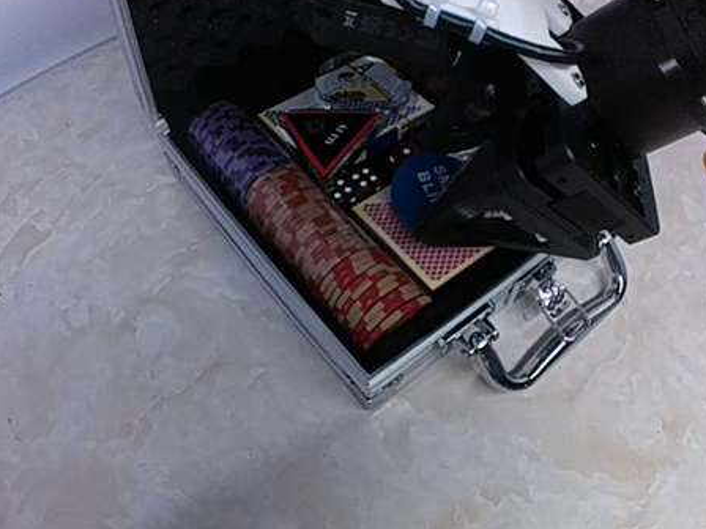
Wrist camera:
Out of the spot at pixel (x=393, y=158) and the spot at pixel (x=355, y=492), closest to the camera is the spot at pixel (x=355, y=492).
Relative to the camera, the spot at pixel (x=118, y=462) sits at a depth of 24.0 cm.
From where the picture was taken, the spot at pixel (x=148, y=427) is about 25.0 cm away.
The camera sees the spot at pixel (x=367, y=279) at a depth of 24.0 cm.
The camera depth at the spot at pixel (x=333, y=268) is 24.7 cm.
